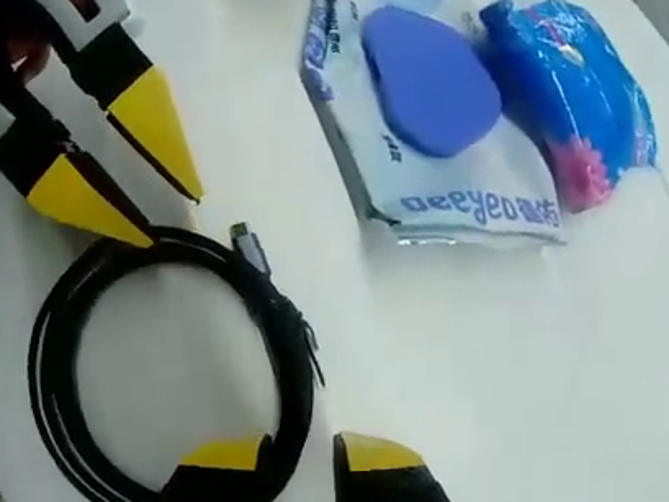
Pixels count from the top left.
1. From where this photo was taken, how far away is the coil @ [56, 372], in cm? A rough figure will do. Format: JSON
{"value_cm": 11}
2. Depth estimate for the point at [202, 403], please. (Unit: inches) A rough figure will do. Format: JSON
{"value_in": 5}
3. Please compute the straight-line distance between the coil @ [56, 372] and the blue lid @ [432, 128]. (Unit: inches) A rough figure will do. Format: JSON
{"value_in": 8}
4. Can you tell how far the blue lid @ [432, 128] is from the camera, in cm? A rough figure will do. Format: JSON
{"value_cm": 16}
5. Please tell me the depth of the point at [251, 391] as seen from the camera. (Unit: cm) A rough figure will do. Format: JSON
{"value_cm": 13}
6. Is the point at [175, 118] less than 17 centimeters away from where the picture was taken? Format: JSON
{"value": true}
